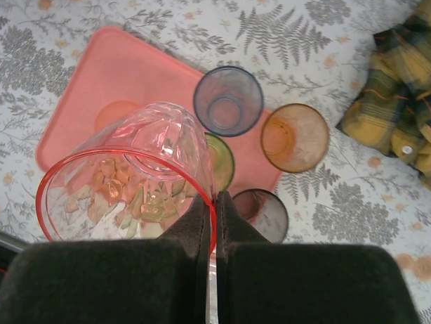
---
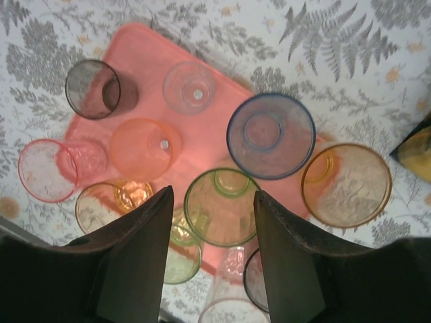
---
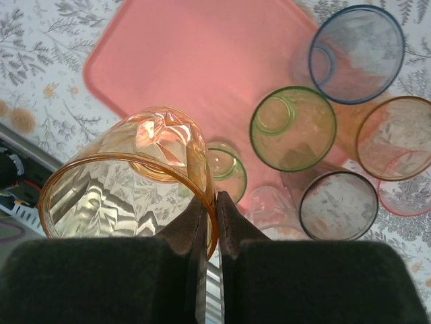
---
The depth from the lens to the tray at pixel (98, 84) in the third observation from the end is 18.0 inches.
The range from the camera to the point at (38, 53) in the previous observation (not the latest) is 16.0 inches.
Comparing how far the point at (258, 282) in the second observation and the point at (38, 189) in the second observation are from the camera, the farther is the point at (38, 189) in the second observation.
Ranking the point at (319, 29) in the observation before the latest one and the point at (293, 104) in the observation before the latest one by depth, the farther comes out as the point at (319, 29) in the observation before the latest one.
